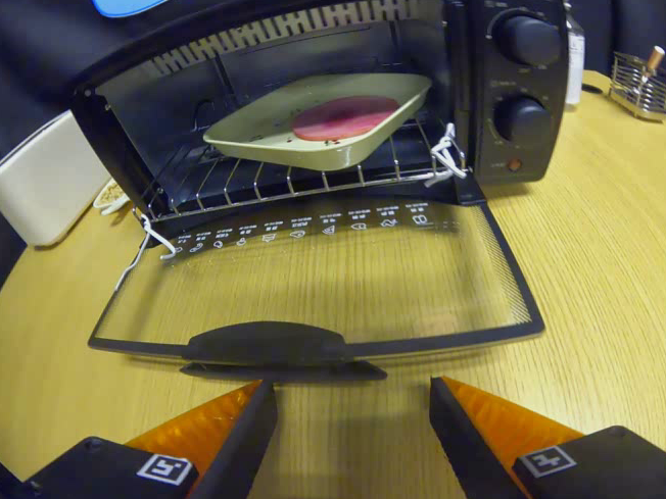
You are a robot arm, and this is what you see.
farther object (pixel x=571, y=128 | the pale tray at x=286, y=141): Pixel x=571, y=128.
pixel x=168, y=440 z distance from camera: 9 cm.
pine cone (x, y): Not in the image.
